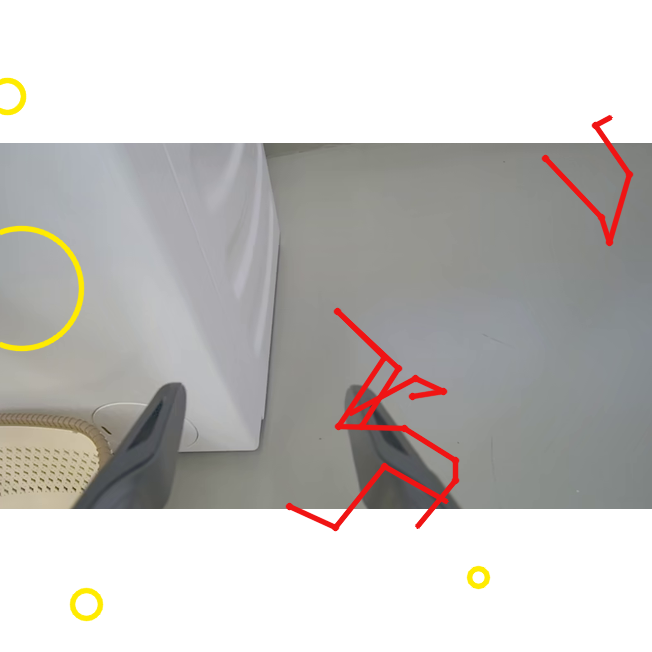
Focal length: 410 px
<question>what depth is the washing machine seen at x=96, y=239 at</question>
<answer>21.4 centimeters.</answer>
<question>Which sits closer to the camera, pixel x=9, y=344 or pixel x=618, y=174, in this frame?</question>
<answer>Pixel x=9, y=344.</answer>
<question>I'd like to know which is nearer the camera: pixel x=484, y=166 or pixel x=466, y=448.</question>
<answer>Pixel x=466, y=448.</answer>
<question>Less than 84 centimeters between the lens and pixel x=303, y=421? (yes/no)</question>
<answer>Yes.</answer>
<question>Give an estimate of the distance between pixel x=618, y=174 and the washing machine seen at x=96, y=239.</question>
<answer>80.1 centimeters.</answer>
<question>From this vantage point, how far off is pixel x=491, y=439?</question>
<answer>44.2 centimeters.</answer>
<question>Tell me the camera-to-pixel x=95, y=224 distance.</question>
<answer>20.6 centimeters.</answer>
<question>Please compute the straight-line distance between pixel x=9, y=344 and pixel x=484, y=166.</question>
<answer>78.6 centimeters.</answer>
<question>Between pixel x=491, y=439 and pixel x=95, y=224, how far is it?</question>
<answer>41.5 centimeters.</answer>
